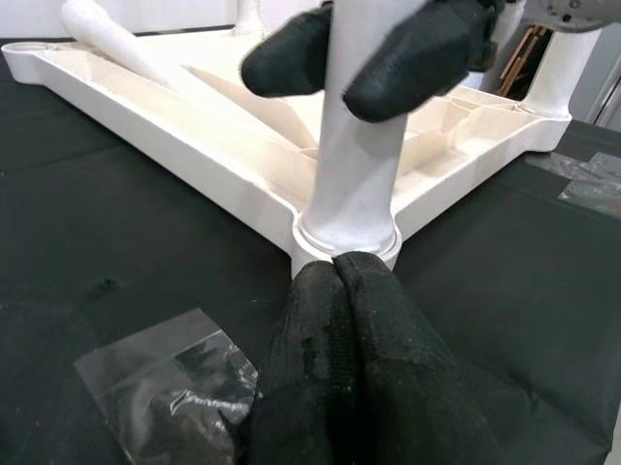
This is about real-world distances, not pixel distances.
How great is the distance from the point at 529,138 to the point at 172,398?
1.368 ft

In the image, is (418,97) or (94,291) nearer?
(418,97)

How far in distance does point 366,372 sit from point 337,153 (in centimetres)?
12.3

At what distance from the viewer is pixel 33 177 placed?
0.30 m

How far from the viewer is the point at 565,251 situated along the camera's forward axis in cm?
29.1

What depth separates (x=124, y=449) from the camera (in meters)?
0.15

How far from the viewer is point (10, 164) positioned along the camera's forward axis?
1.015 feet

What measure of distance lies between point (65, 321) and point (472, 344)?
0.21 meters

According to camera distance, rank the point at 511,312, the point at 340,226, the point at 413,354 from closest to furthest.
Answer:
the point at 413,354 → the point at 340,226 → the point at 511,312

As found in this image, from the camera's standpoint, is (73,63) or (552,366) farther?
(73,63)

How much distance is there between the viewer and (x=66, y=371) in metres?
0.17

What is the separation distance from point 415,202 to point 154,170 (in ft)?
0.68

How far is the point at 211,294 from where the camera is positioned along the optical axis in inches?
8.52

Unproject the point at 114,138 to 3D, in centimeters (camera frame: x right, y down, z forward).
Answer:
(-18.3, -8.4, 35.8)

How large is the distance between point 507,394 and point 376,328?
0.16 meters

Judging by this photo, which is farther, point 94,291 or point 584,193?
point 584,193

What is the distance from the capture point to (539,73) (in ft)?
1.43

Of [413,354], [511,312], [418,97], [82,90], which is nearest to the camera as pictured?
[413,354]

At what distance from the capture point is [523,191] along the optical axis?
1.207 feet

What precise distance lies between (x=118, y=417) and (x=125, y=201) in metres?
0.17

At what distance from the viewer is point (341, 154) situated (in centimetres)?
17.0

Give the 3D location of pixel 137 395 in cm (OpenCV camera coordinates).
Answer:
(-7.5, 7.0, 16.4)

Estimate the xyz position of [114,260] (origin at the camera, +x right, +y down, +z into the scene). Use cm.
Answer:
(-11.9, 1.8, 23.2)
